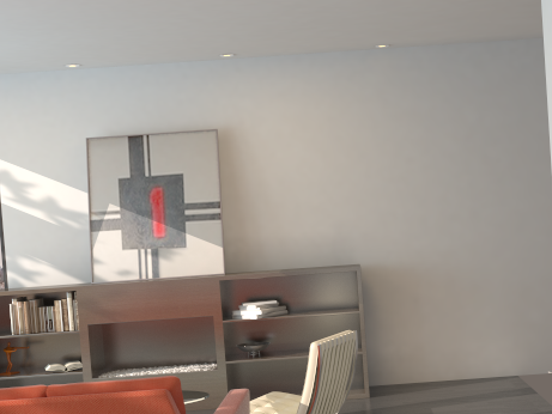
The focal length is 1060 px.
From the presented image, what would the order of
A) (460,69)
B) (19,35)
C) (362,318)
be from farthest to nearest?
(460,69) > (362,318) > (19,35)

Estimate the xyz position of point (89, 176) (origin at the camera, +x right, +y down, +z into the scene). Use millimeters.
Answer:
(-1697, -272, 9907)

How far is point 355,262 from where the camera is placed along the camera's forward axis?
994cm

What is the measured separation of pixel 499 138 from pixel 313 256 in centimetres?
207

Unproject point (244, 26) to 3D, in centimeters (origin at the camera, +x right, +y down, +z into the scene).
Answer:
(-24, -141, 851)

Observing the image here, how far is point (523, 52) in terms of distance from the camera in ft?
32.4

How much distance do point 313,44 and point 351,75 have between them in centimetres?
62

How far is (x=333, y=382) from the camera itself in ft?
22.3

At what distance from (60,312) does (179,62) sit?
255 cm

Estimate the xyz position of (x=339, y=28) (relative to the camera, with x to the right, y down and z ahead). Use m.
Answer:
(0.52, -1.46, 8.79)

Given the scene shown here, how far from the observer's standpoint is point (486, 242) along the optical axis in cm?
985

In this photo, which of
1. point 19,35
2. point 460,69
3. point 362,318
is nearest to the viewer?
point 19,35

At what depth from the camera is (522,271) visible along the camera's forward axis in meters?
9.83

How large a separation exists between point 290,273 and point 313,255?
71 cm

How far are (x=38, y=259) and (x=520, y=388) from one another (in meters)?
4.59

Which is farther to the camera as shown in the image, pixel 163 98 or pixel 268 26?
pixel 163 98

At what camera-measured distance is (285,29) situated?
8710 millimetres

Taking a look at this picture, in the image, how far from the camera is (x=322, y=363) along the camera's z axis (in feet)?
21.5

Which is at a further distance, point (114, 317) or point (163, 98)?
point (163, 98)

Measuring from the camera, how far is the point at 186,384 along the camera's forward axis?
933 centimetres

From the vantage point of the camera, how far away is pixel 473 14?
28.0 feet

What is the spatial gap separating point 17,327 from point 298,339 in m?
2.50

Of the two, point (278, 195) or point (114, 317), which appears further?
point (278, 195)
